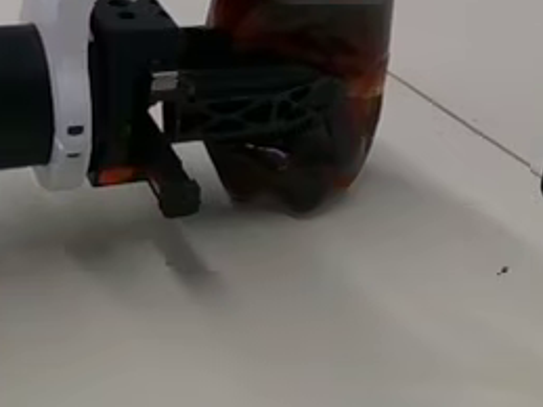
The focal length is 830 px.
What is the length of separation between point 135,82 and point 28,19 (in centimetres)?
4.4

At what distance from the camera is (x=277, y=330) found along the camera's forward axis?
0.282 metres

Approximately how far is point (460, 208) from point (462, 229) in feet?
0.048

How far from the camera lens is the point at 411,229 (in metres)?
0.332

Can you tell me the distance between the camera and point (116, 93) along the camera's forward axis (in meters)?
0.264

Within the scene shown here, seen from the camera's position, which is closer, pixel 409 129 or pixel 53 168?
pixel 53 168

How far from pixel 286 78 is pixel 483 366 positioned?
0.112 metres

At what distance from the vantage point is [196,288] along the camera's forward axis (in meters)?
0.293

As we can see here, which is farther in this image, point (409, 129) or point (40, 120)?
point (409, 129)

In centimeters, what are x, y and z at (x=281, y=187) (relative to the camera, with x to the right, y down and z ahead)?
(0.4, -0.6, 32.0)

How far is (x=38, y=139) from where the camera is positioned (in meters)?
0.262

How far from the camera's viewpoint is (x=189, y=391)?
0.844 ft

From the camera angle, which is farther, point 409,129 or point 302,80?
point 409,129

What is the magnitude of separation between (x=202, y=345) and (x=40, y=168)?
0.080 m

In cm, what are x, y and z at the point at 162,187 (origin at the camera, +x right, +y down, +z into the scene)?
(-3.7, -0.5, 28.3)

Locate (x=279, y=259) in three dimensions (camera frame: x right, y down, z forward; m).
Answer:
(0.003, 0.020, 0.309)

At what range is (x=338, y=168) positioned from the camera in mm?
322

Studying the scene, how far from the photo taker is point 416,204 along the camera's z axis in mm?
346

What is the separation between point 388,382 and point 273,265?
0.201ft

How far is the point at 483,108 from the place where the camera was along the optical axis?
42.0 cm

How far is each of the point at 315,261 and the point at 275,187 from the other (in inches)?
1.25
